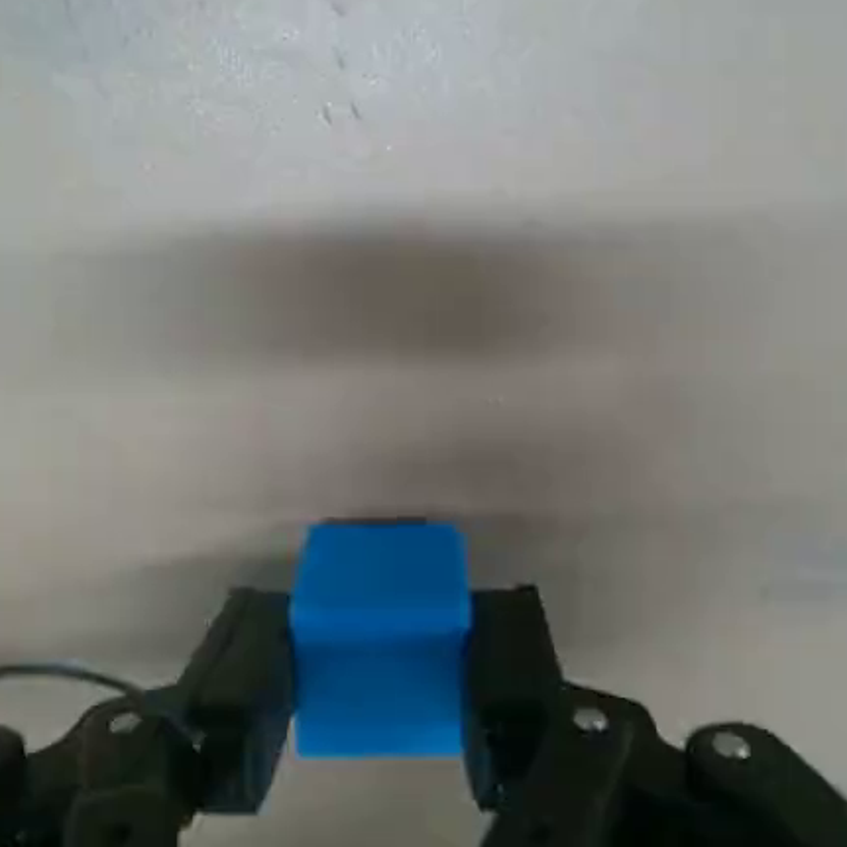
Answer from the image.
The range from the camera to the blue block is 128 millimetres.
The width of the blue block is 28 millimetres.
